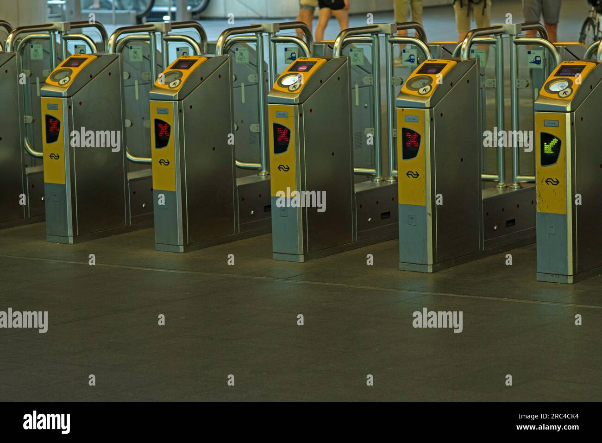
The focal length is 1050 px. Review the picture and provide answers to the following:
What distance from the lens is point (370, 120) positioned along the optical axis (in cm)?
744

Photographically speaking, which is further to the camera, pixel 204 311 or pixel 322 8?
pixel 322 8

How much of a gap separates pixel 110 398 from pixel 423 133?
2.64 metres

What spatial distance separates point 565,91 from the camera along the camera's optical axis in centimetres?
564

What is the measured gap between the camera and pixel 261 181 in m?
7.48

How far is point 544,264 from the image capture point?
5.88 m

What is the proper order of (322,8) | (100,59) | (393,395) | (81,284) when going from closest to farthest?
(393,395), (81,284), (100,59), (322,8)

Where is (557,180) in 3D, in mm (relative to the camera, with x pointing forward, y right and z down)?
(5730, 1399, -226)

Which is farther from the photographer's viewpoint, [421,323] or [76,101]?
[76,101]

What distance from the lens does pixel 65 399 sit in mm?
4188

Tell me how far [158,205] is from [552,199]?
8.55ft

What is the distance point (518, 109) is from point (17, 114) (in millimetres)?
3700

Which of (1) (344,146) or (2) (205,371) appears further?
(1) (344,146)

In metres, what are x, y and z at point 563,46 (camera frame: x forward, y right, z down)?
(6.93, 1.73, -1.15)

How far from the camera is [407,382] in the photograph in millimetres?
4293

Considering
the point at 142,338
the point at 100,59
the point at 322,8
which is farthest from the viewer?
the point at 322,8

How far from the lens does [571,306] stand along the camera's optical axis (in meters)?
5.36

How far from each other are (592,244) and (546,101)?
88 cm

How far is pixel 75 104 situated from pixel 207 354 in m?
2.98

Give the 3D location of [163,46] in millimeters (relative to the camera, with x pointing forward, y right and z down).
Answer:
(7613, -997, -1269)

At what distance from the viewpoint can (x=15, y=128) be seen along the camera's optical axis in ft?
26.0

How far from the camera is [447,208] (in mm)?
6207

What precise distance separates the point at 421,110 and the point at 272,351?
1.92 metres
